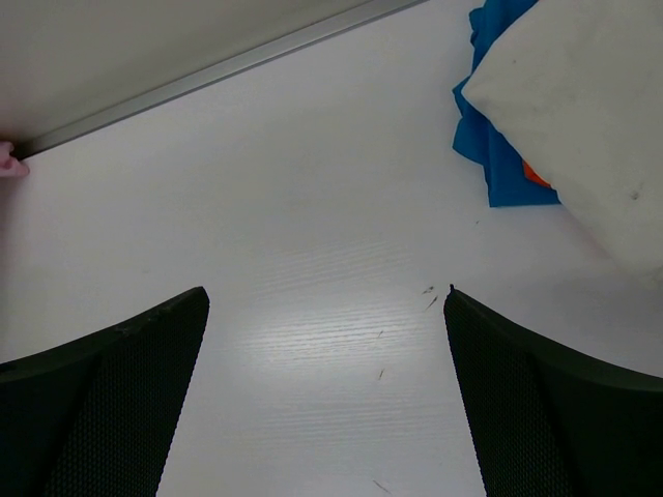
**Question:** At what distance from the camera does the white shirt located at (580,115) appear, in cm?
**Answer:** roughly 26.3 centimetres

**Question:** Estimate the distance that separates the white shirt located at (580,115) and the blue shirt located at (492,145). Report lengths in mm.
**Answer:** roughly 78 millimetres

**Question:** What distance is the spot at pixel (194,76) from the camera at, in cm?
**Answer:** roughly 51.0 centimetres

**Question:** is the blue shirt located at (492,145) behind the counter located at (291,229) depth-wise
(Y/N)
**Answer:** N

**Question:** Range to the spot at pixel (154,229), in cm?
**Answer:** roughly 49.4 centimetres

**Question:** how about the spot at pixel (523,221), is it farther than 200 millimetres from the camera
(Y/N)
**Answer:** Y

